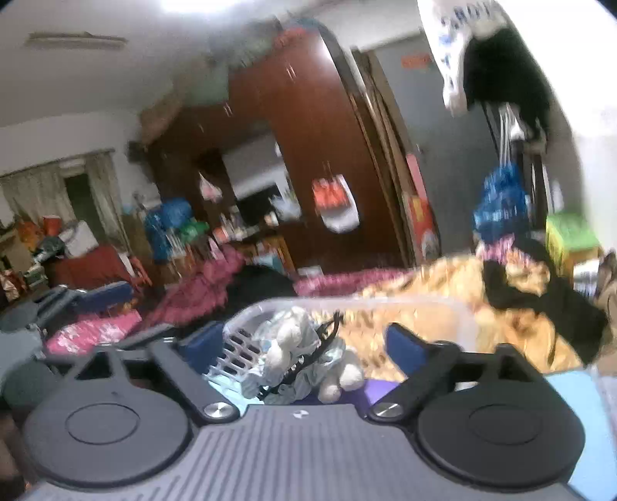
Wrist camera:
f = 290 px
| the surface at (x=489, y=164) distance to camera (m) | 2.1 |
| the surface at (x=313, y=166) depth (from camera) (m) | 2.4 |
| the surface at (x=489, y=164) / the surface at (x=498, y=326) distance (m) | 2.1 |
| depth at the surface at (x=232, y=77) (m) | 2.4 |
| the surface at (x=309, y=204) depth (m) | 2.6 |
| measured depth of the surface at (x=351, y=83) (m) | 2.3 |
| depth reading for the surface at (x=232, y=105) (m) | 2.5 |
